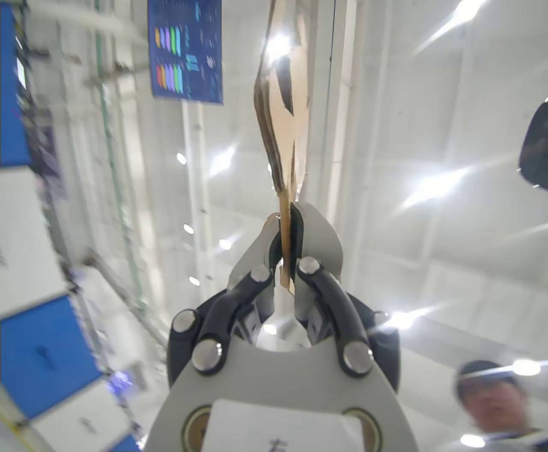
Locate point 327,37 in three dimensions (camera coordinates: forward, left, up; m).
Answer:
(2.863, -0.652, 2.526)

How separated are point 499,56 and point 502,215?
1440mm

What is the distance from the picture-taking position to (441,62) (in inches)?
82.07

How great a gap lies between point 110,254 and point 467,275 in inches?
267.66

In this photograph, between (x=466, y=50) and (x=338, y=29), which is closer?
(x=466, y=50)

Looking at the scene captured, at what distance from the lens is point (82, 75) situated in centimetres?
361.6

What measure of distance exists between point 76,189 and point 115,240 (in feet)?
4.589

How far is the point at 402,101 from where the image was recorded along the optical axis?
2.550 meters

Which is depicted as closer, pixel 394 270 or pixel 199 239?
pixel 394 270

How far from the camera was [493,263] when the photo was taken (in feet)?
6.749

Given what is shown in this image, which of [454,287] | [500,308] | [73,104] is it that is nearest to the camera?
[500,308]

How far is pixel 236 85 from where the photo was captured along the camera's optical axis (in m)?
3.066

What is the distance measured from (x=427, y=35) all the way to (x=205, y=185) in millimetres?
3614

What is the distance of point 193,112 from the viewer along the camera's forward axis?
11.091 feet

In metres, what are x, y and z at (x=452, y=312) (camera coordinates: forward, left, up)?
(2.438, -2.067, -1.185)

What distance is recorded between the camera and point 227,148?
3.468 meters

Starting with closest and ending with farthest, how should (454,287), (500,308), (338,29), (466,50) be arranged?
(466,50) → (500,308) → (454,287) → (338,29)

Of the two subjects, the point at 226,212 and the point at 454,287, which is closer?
the point at 454,287

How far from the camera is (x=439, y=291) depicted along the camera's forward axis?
2519 mm

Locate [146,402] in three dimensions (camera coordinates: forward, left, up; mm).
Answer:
(4498, 3252, -4491)

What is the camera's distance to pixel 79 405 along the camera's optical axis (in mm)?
2964

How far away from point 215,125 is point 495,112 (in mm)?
3506

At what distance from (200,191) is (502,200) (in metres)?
4.009
